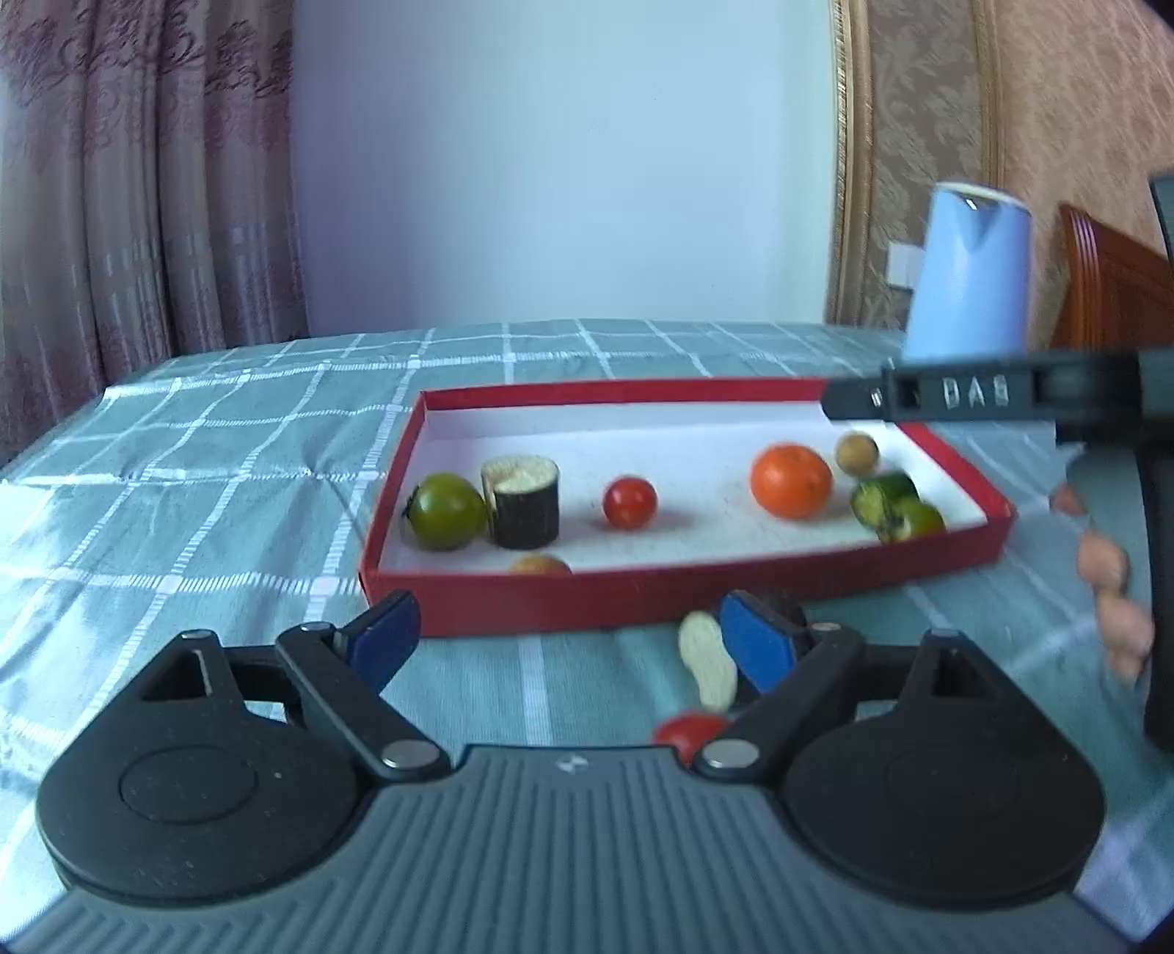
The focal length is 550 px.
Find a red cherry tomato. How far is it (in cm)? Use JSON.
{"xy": [629, 501], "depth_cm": 26.0}
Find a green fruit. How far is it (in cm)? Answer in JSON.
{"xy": [446, 514], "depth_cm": 24.3}
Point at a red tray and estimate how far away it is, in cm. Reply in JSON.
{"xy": [695, 439], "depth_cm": 36.3}
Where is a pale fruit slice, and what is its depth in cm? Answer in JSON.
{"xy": [698, 637], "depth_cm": 18.0}
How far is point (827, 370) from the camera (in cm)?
52.3
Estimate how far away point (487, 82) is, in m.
0.972
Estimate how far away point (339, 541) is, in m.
0.259
